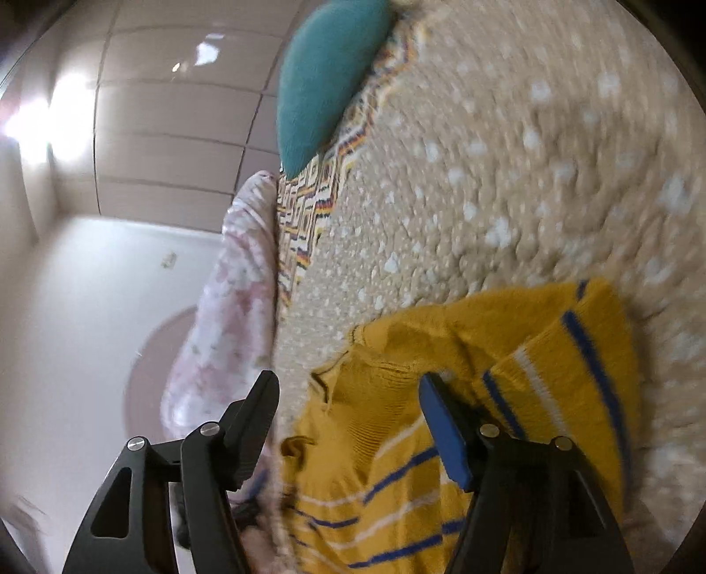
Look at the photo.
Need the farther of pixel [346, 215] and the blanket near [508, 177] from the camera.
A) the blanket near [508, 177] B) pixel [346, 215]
B) pixel [346, 215]
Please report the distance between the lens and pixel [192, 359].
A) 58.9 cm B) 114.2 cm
A) 58.9 cm
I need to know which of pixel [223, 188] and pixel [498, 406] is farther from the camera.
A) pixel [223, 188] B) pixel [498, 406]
A) pixel [223, 188]
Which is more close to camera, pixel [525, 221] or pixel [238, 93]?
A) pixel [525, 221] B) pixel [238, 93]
A) pixel [525, 221]
